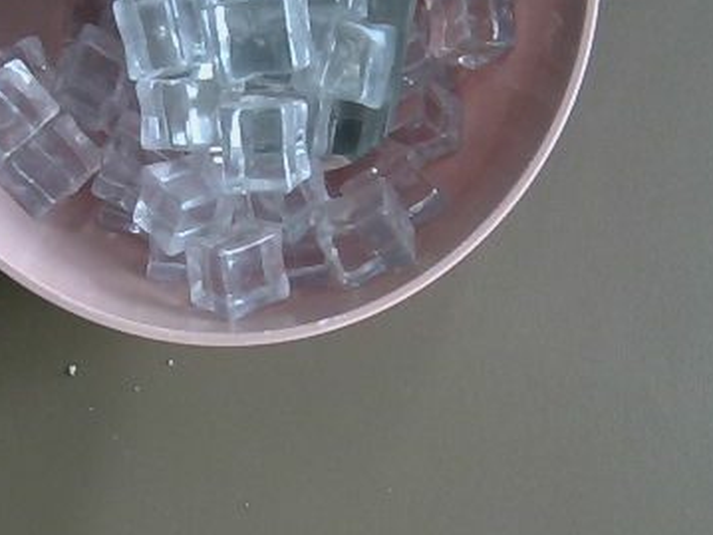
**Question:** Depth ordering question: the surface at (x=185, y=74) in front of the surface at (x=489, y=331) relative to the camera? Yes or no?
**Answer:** yes

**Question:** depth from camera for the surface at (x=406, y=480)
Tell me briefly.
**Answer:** About 351 millimetres from the camera.

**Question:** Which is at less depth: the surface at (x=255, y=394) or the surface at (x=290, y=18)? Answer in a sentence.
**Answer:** Pretty sure it's the surface at (x=290, y=18).

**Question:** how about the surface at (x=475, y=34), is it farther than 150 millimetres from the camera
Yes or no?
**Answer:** yes

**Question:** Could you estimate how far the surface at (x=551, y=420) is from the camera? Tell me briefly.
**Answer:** Depth: 355 millimetres.

